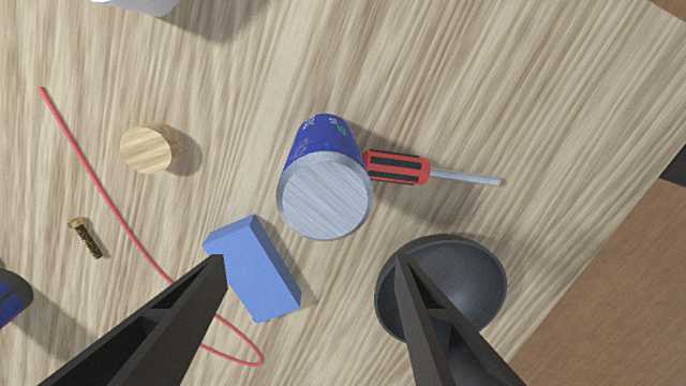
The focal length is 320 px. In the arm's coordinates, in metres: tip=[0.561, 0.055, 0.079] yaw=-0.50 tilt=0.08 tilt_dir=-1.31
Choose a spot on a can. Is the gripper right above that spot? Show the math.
Can: pixel (325, 181)
Going straight down, the gripper lands at: (316, 186)
Gap right in the image ≈ 0.004 m
Gap up in the image ≈ 0.002 m
Image right, in the arm's axes = (cos(yaw), sin(yaw)) = (cos(-0.50), sin(-0.50)) = (0.878, -0.479)
Image up, in the arm's axes = (-sin(yaw), cos(yaw)) = (0.479, 0.878)
Move = gap right * image right + gap up * image up = 0.004 * (0.878, -0.479) + 0.002 * (0.479, 0.878) = (0.004, 0.000) m
New position = tip + move = (0.561, 0.055) + (0.004, 0.000) = (0.565, 0.055) m
Distance to move = sqrt(0.004^2 + 0.000^2) = 0.004 m
Lined up (within 0.02 m)? 0.004 < 0.02, so yes
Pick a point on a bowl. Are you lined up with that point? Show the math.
Bowl: pixel (452, 275)
Going straight down, the gripper lands at: (316, 186)
Gap right in the image ≈ 0.143 m
Gap up in the image ≈ -0.159 m
Image right, in the arm's axes = (cos(yaw), sin(yaw)) = (cos(-0.50), sin(-0.50)) = (0.878, -0.479)
Image up, in the arm's axes = (-sin(yaw), cos(yaw)) = (0.479, 0.878)
Move = gap right * image right + gap up * image up = 0.143 * (0.878, -0.479) + (-0.159) * (0.479, 0.878) = (0.049, -0.208) m
New position = tip + move = (0.561, 0.055) + (0.049, -0.208) = (0.610, -0.153) m
Distance to move = sqrt(0.049^2 + (-0.208)^2) = 0.214 m
Lined up (within 0.02 m)? 0.214 >= 0.02, so no
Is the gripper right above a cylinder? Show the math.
Cylinder: pixel (151, 147)
Going straight down, the gripper lands at: (316, 186)
Gap right in the image ≈ -0.137 m
Gap up in the image ≈ -0.006 m (measured in the arm's xy plane; from this camera angle, the point appears above the landing spot)
Image right, in the arm's axes = (cos(yaw), sin(yaw)) = (cos(-0.50), sin(-0.50)) = (0.878, -0.479)
Image up, in the arm's axes = (-sin(yaw), cos(yaw)) = (0.479, 0.878)
Move = gap right * image right + gap up * image up = -0.137 * (0.878, -0.479) + (-0.006) * (0.479, 0.878) = (-0.123, 0.060) m
New position = tip + move = (0.561, 0.055) + (-0.123, 0.060) = (0.438, 0.115) m
Distance to move = sqrt((-0.123)^2 + 0.060^2) = 0.137 m
Lined up (within 0.02 m)? 0.137 >= 0.02, so no
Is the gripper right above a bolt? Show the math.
Bolt: pixel (85, 236)
Going straight down, the gripper lands at: (316, 186)
Gap right in the image ≈ -0.227 m
Gap up in the image ≈ -0.097 m
Image right, in the arm's axes = (cos(yaw), sin(yaw)) = (cos(-0.50), sin(-0.50)) = (0.878, -0.479)
Image up, in the arm's axes = (-sin(yaw), cos(yaw)) = (0.479, 0.878)
Move = gap right * image right + gap up * image up = -0.227 * (0.878, -0.479) + (-0.097) * (0.479, 0.878) = (-0.246, 0.024) m
New position = tip + move = (0.561, 0.055) + (-0.246, 0.024) = (0.315, 0.079) m
Distance to move = sqrt((-0.246)^2 + 0.024^2) = 0.247 m
Lined up (within 0.02 m)? 0.247 >= 0.02, so no
